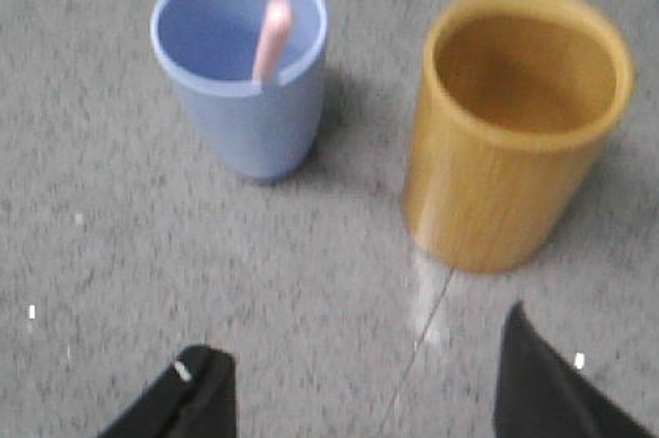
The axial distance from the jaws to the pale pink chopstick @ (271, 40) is 153 mm.
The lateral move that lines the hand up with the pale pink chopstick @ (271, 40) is 28 mm left.
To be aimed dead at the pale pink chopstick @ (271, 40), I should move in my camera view up.
